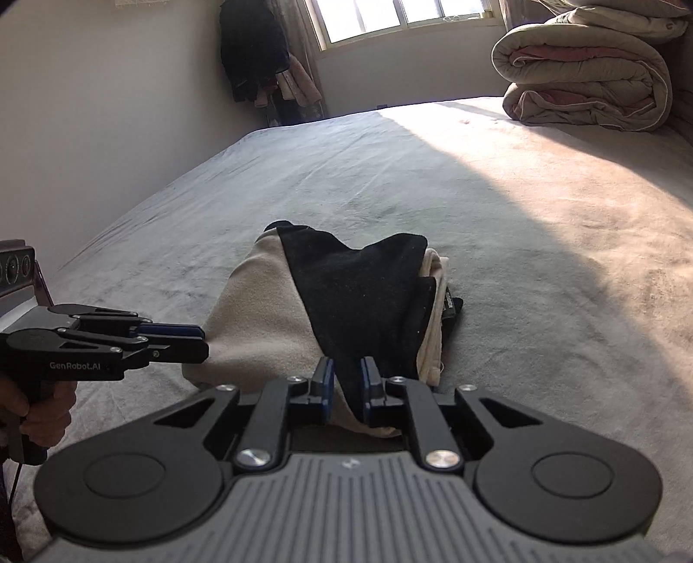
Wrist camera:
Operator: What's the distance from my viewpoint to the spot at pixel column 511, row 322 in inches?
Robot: It's 8.7 in away.
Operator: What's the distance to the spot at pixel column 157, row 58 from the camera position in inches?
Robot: It's roughly 59.8 in from the lens.
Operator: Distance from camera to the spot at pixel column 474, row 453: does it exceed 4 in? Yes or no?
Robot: no
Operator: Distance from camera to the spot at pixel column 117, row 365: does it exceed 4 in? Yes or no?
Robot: yes
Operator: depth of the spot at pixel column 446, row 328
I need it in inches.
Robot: I'd estimate 9.3 in.
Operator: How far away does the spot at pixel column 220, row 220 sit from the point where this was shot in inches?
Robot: About 24.0 in.
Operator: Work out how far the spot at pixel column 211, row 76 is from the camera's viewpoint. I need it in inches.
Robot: The depth is 77.4 in.
